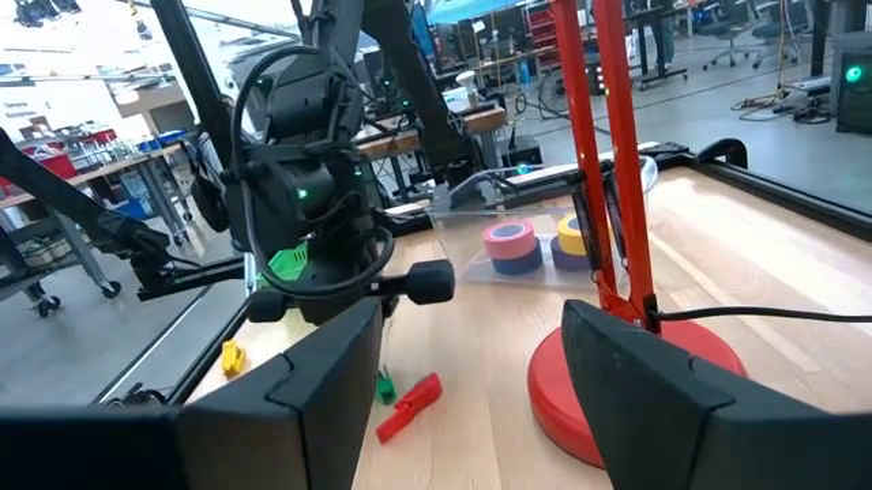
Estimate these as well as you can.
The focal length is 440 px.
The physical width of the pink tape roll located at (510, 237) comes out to 40 millimeters.
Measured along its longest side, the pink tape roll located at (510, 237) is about 57 millimeters.
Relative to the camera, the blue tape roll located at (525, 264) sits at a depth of 494 millimeters.
